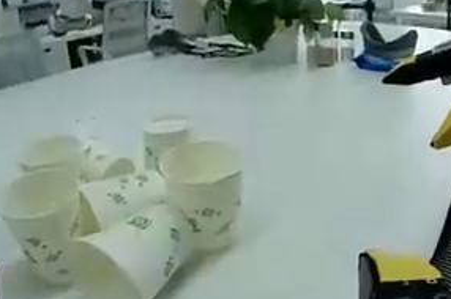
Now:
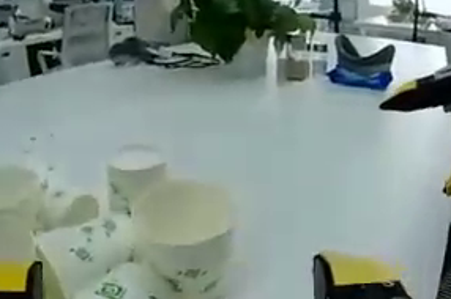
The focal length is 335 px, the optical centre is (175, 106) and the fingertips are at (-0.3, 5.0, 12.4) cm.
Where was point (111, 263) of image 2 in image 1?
[141, 206]
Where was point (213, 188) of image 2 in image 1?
[231, 145]
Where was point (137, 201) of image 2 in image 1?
[164, 156]
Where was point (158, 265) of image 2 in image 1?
[181, 207]
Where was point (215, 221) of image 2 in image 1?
[228, 166]
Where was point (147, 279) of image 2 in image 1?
[170, 216]
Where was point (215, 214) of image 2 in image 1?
[228, 161]
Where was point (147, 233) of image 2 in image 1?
[171, 177]
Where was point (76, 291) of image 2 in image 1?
[111, 223]
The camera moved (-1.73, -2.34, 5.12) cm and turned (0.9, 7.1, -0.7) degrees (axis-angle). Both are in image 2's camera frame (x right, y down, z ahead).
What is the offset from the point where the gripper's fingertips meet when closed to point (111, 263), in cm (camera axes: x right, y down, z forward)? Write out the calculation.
Same point in image 1: (141, 206)
Lens distortion: too large to triangulate
Depth by eye ≈ 22.6 cm
Right of the camera ≈ -4.8 cm
Down from the camera ≈ 11.7 cm
From the fingertips = (right, down, depth) − fingertips = (-4.8, 11.7, 22.6) − (-0.3, 5.0, 12.4) = (-4.5, 6.7, 10.2) cm
If I closed now, would that point be between the fingertips? no
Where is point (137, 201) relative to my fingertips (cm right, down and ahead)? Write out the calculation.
Same point in image 1: (164, 156)
Lens distortion: too large to triangulate
Depth by eye ≈ 23.4 cm
Right of the camera ≈ -2.8 cm
Down from the camera ≈ 6.9 cm
From the fingertips = (right, down, depth) − fingertips = (-2.8, 6.9, 23.4) − (-0.3, 5.0, 12.4) = (-2.5, 1.9, 11.0) cm
If I closed now, would that point be between the fingertips? no
